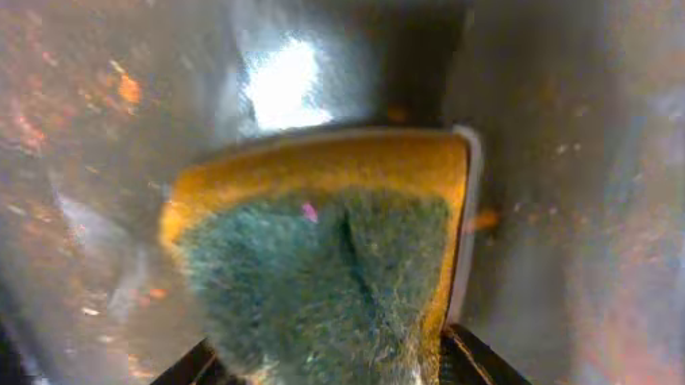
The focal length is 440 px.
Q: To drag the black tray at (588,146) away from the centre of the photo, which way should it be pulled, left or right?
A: right
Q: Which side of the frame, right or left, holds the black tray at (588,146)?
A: right
